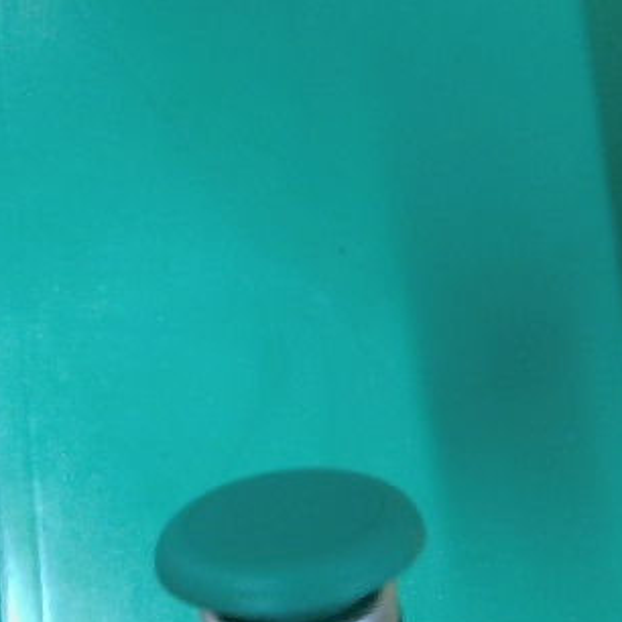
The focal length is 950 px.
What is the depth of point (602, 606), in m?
0.275
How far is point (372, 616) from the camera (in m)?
0.127
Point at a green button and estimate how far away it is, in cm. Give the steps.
Position in the image: (287, 547)
Endpoints: (157, 546), (419, 546)
Apparent size = 419 - 157 = 262 px
Real size ≈ 3.8 cm
Distance = focal length × real size / apparent size = 950 × 3.8 / 262 = 13.8 cm
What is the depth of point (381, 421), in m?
0.281
